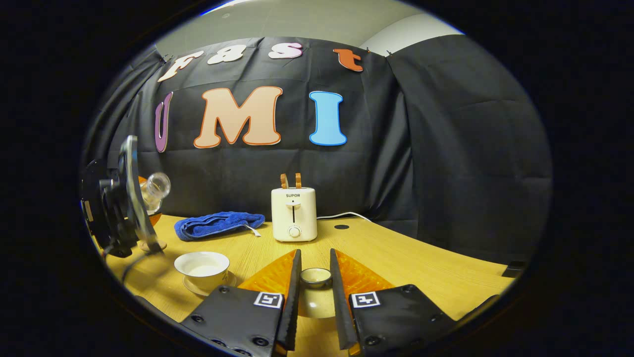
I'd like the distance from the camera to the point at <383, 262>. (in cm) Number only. 27.9
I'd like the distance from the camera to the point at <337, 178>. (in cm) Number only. 68.9
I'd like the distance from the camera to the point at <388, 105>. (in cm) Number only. 70.0
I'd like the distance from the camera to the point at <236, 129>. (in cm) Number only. 57.5
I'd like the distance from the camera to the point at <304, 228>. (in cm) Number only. 43.6
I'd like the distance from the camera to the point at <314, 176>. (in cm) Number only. 68.0
